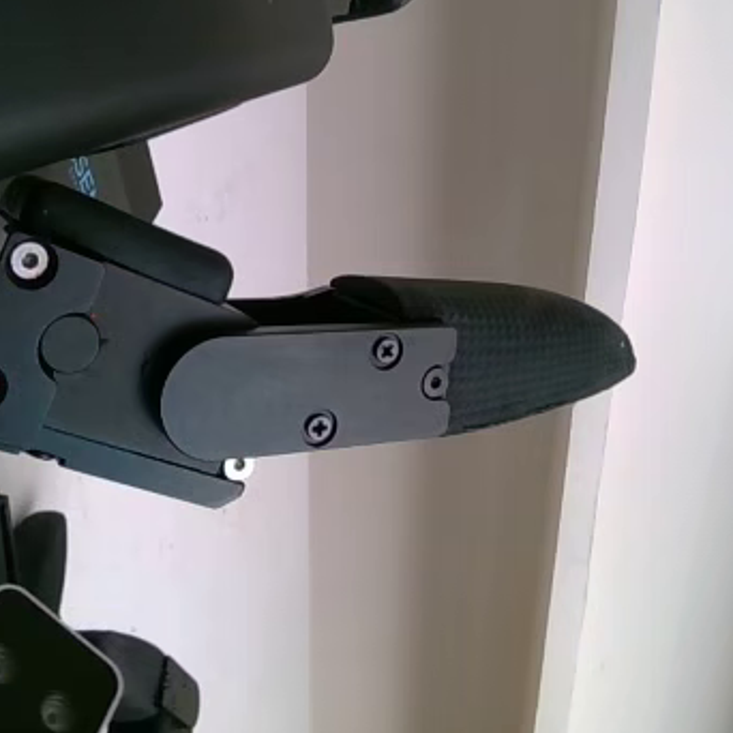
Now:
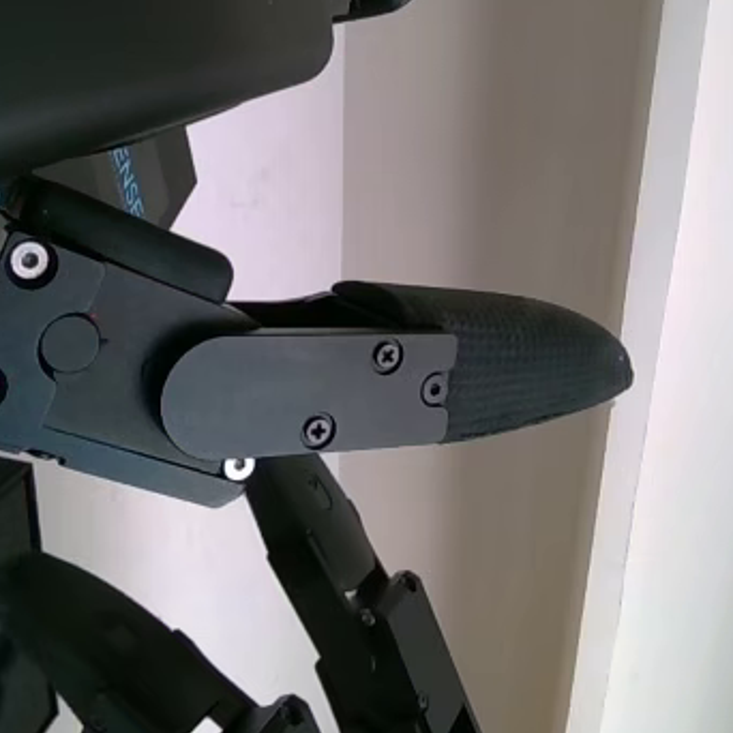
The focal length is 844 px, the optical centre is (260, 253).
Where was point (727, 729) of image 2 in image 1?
[690, 716]
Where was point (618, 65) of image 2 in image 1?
[574, 77]
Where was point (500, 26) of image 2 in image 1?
[460, 39]
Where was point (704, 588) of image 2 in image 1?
[665, 581]
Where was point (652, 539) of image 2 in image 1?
[615, 535]
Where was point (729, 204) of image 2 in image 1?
[683, 211]
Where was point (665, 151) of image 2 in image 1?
[620, 161]
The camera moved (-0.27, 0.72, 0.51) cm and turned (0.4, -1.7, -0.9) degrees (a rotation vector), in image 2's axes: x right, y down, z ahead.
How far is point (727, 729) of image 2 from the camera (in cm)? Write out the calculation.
Same point in image 1: (690, 716)
Lens distortion: small
Without the rotation = (690, 716) rotated by (-0.4, 1.7, 0.9) degrees = (716, 738)
Parallax in x = 716 − 727 = -11 px
Pixels from centre = 716 − 260 = 456 px
Depth = (focal length × move right − pixels from centre × move ahead) ÷ parallax = (844 × (-0.27) − 456 × 0.51) ÷ (-11) = (-227.88 − 232.56) ÷ (-11) = -460.44 ÷ (-11) = 41.9 cm
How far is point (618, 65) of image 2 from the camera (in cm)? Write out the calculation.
Same point in image 1: (574, 77)
Lens distortion: small
Without the rotation = (574, 77) rotated by (-0.4, 1.7, 0.9) degrees = (605, 86)
Parallax in y = 86 − 65 = 21 px
Pixels from centre = 86 − 253 = -167 px
Depth = (focal length × move down − pixels from centre × move ahead) ÷ parallax = (844 × 0.72 − (-167) × 0.51) ÷ 21 = (607.68 − (-85.17)) ÷ 21 = 692.85 ÷ 21 = 33.0 cm
